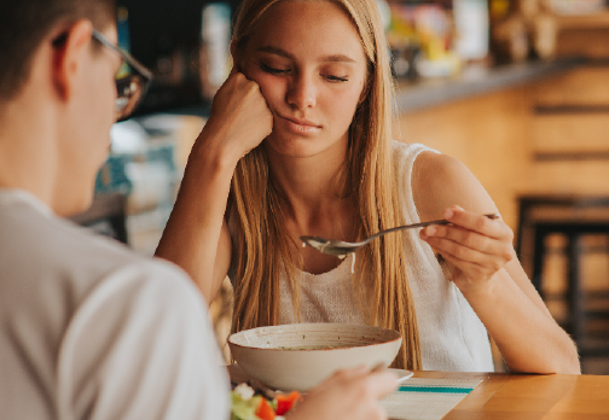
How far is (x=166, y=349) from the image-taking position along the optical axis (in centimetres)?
64

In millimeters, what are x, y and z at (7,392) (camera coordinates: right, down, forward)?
(-202, 125, 646)

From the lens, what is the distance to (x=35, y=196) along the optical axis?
28.7 inches

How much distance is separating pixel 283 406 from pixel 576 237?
3309mm

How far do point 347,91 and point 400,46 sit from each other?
3.07 meters

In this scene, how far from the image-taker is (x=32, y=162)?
0.72 m

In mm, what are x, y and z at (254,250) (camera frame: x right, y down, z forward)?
(-93, 75, 1737)

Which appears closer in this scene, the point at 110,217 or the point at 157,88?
the point at 110,217

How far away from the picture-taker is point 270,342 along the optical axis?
1.40 m

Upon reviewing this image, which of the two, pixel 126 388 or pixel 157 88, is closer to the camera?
pixel 126 388

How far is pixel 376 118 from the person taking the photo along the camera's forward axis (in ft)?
5.74

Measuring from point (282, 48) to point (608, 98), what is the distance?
4.85 meters

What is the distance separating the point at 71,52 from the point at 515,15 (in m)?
5.20

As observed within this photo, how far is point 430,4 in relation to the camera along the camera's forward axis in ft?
18.3

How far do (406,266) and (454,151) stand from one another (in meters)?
2.78

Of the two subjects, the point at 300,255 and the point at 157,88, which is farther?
the point at 157,88

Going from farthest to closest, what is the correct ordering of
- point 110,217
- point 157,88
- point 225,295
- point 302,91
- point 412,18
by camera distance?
point 412,18, point 157,88, point 225,295, point 110,217, point 302,91

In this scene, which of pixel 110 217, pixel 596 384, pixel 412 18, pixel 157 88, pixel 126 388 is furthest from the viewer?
pixel 412 18

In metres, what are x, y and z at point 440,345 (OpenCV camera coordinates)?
(0.24, 0.24, 1.66)

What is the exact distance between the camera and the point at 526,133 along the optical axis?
237 inches

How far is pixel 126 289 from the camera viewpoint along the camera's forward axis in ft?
2.11

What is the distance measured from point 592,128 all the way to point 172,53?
332 cm

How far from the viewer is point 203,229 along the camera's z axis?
1.57 m
